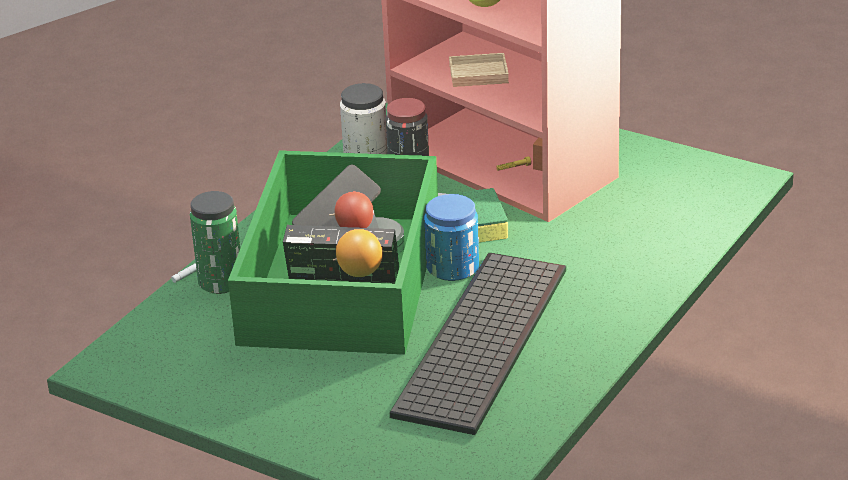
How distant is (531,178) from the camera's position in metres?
3.374

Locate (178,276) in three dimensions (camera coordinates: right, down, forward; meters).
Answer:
(-0.390, 0.058, 3.169)

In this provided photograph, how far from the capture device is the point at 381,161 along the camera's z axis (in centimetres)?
324.2

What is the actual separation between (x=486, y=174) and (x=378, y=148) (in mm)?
189

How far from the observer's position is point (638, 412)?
168.74 inches

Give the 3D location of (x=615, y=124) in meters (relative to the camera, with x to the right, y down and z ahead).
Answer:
(0.319, -0.192, 3.323)

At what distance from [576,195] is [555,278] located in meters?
0.243

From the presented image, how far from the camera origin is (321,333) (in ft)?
9.796

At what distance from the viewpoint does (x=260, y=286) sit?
2.954 metres

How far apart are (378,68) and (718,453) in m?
1.906

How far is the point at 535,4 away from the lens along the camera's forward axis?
3.236m

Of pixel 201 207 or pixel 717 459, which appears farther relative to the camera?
pixel 717 459

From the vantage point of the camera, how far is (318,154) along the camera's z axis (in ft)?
10.679

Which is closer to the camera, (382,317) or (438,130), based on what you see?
(382,317)

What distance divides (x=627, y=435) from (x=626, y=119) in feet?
4.431

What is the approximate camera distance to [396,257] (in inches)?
122.53

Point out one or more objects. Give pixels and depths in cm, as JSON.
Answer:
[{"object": "jar", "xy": [451, 237], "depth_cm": 309.4}, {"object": "tray", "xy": [478, 69], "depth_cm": 337.6}]

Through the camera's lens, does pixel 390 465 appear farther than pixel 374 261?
No
